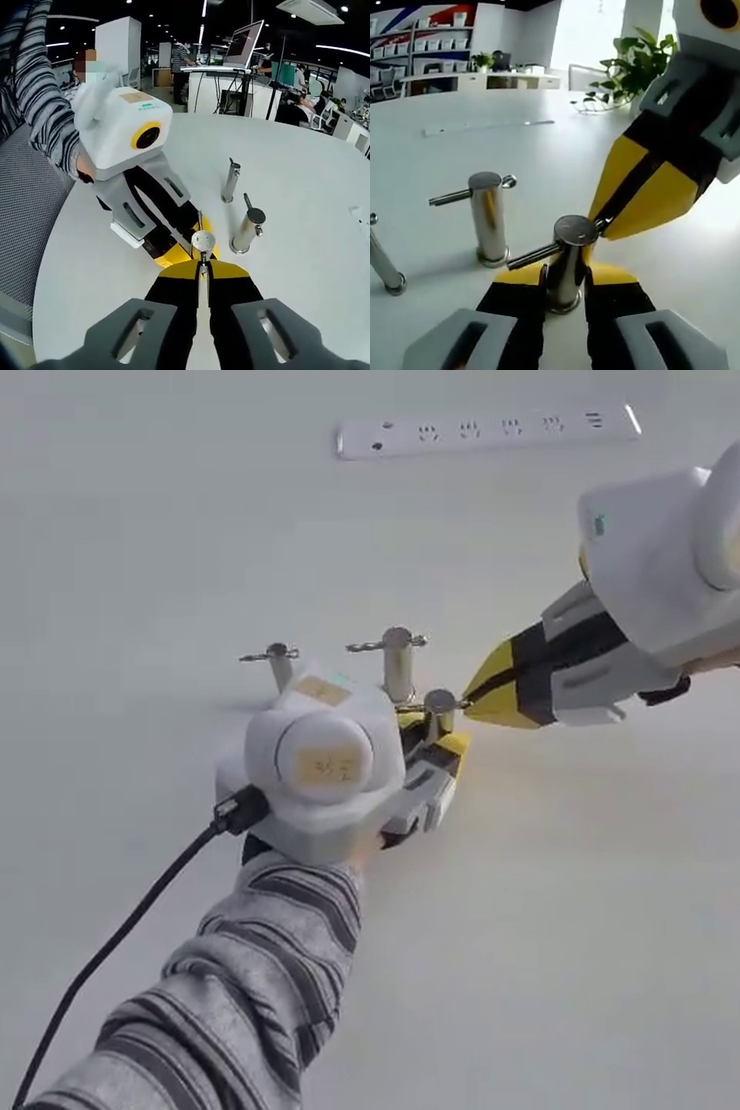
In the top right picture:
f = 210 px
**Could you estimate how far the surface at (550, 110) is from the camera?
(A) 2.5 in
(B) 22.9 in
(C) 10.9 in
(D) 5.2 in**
(B)

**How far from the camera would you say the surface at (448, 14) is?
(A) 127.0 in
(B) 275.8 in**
(A)

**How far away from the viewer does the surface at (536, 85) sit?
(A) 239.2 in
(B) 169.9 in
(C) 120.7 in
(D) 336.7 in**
(C)

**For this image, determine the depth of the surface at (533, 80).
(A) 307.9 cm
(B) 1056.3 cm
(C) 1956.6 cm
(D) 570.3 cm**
(A)

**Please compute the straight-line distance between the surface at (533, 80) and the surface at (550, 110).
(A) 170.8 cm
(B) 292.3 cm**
(B)

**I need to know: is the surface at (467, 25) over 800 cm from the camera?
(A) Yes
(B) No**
(B)

